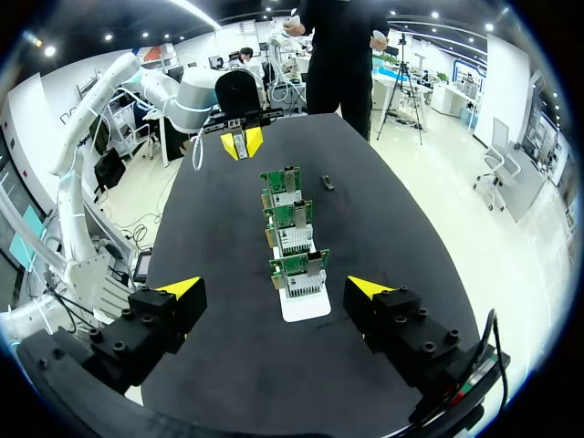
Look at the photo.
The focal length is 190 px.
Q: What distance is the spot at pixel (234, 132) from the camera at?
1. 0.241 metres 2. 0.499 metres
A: 1.
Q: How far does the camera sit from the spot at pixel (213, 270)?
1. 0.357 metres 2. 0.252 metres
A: 1.
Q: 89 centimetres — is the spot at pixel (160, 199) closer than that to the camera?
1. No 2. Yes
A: 1.
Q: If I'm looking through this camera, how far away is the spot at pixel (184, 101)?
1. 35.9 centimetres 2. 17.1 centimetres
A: 1.
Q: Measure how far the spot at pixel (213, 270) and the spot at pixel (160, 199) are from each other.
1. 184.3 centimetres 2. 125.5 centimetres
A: 1.
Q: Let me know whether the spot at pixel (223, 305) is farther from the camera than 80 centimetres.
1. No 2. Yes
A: 1.
